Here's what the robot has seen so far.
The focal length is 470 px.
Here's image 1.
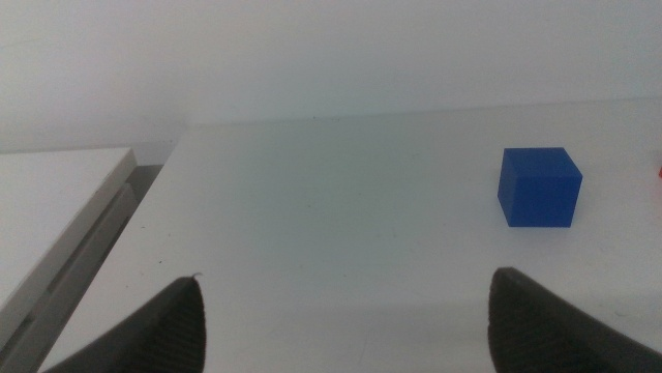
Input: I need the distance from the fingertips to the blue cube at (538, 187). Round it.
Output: The blue cube at (538, 187) sits 31 cm from the gripper's fingertips.
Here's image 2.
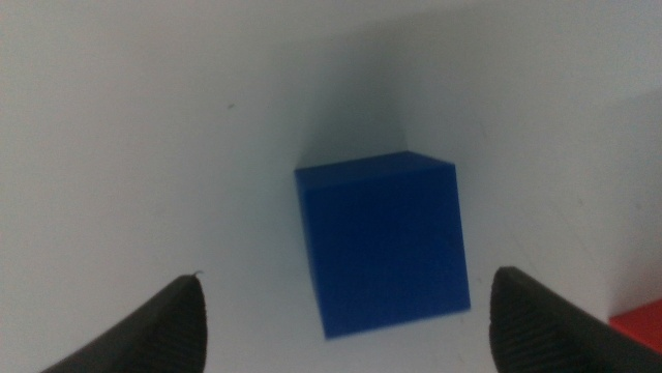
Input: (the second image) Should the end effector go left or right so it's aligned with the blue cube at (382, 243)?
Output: The side of the gripper that the blue cube at (382, 243) is on is the right.
